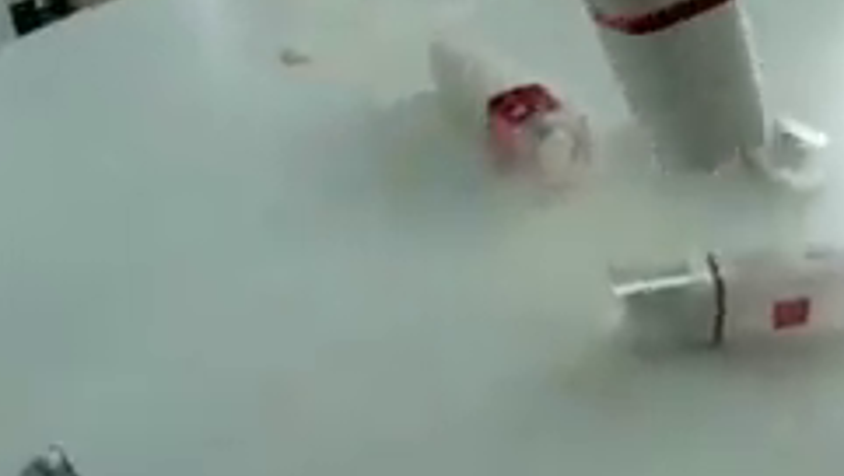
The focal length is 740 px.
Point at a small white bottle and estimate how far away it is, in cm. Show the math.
Pixel: (758, 295)
Opposite edges: (754, 253), (761, 340)
Apparent span = sqrt((761 - 754)^2 + (340 - 253)^2) = 87 px
Actual span: about 3.4 cm
Depth = focal length * actual span / apparent span = 740 * 3.4 / 87 = 28.9 cm
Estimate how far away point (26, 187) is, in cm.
46.1
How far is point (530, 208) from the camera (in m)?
0.373
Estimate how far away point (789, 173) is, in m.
0.368
